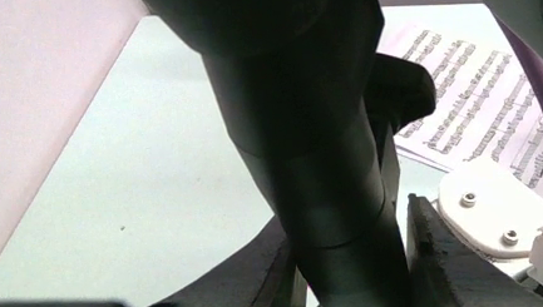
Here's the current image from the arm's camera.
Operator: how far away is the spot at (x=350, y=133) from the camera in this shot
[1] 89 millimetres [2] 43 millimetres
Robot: 1
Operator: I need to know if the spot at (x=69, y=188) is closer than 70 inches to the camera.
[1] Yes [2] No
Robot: 1
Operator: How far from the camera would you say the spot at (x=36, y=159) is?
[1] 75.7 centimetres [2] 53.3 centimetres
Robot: 1
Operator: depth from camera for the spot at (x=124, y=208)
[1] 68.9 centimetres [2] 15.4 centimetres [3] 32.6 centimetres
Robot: 1
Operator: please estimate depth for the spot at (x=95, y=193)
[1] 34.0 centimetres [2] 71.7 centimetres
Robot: 2
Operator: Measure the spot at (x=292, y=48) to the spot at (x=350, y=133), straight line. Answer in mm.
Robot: 21 millimetres.
